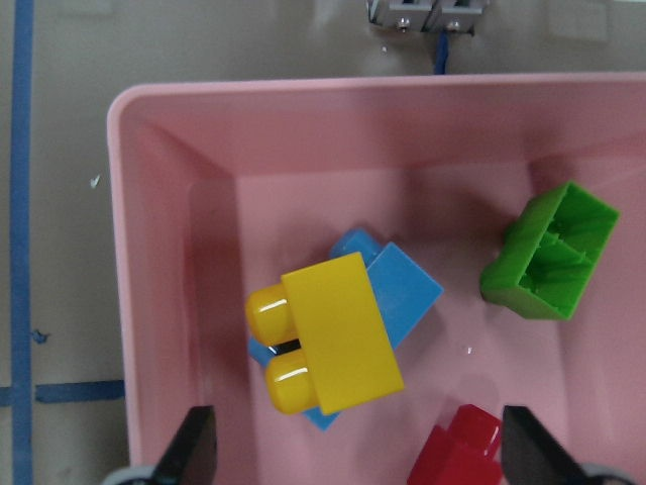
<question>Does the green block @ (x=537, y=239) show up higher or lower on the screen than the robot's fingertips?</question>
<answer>higher</answer>
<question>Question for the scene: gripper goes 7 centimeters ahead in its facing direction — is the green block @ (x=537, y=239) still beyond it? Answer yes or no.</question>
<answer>yes</answer>
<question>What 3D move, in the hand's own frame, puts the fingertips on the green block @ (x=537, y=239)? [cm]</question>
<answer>10.4 centimeters right, 4.8 centimeters up, 10.5 centimeters forward</answer>
